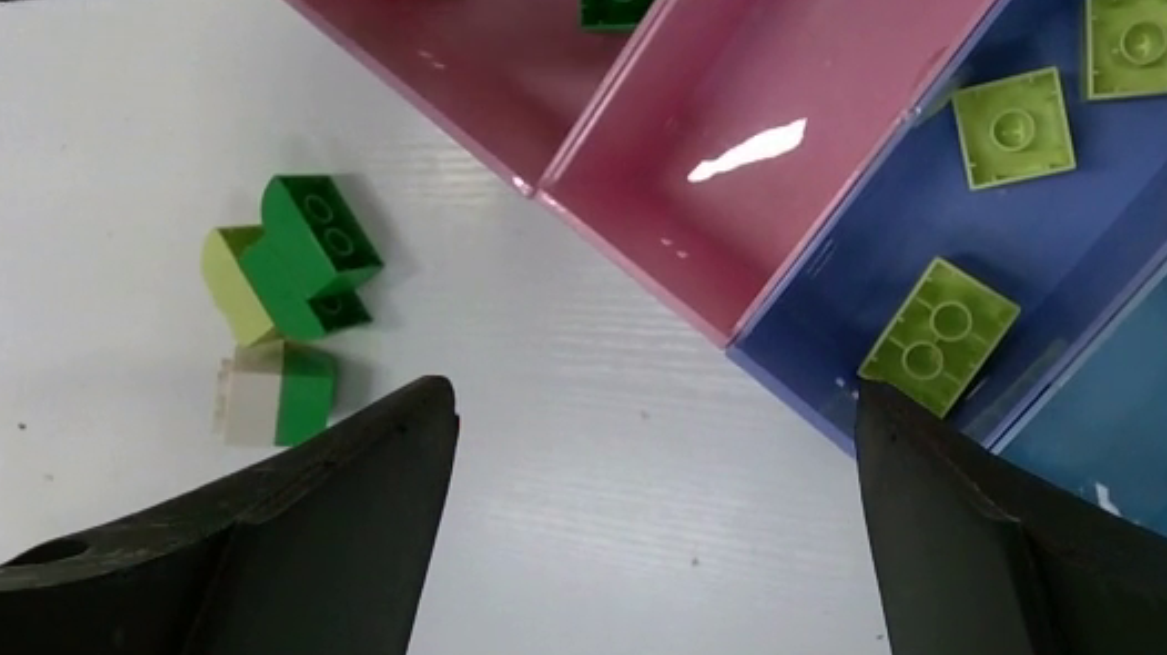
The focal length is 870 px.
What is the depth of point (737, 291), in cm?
29.3
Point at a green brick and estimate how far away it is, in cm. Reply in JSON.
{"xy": [948, 327], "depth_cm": 28.4}
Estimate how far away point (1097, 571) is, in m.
0.069
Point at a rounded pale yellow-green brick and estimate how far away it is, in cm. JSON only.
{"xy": [229, 285], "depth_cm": 35.3}
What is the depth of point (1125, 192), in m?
0.281
